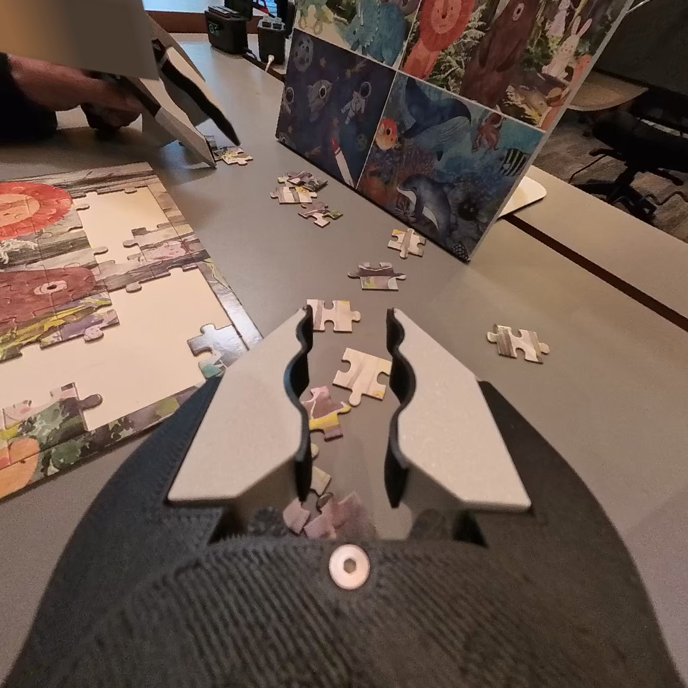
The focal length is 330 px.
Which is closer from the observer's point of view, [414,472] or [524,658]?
[524,658]

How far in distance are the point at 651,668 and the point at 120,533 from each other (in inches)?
3.24

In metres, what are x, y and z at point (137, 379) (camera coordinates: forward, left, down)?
(0.199, 0.123, 0.021)

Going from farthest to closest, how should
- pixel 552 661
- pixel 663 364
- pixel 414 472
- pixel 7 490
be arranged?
1. pixel 663 364
2. pixel 7 490
3. pixel 414 472
4. pixel 552 661

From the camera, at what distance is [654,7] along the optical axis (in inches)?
8.18

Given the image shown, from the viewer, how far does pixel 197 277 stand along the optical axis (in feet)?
0.846

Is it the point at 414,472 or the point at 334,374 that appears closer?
the point at 414,472

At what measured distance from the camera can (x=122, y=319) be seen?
22.5cm

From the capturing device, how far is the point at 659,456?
0.673ft

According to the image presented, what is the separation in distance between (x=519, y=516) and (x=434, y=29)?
36.3cm

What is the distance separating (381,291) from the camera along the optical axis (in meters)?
0.273

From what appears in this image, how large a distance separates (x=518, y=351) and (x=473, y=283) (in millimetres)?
76

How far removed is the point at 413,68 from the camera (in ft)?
0.946

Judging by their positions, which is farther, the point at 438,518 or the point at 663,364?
the point at 663,364

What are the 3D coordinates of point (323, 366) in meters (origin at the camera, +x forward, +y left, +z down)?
(0.220, 0.013, 0.015)

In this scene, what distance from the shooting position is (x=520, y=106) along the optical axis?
0.803 feet

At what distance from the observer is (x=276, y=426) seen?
7.9cm

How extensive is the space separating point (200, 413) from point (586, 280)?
1.202ft

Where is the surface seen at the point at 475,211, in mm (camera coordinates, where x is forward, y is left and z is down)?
(287, -118, -118)

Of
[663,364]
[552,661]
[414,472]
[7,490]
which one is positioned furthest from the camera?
[663,364]

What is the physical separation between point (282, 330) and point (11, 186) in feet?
1.174

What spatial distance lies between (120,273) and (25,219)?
0.109 m

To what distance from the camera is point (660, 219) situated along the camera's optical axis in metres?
1.975
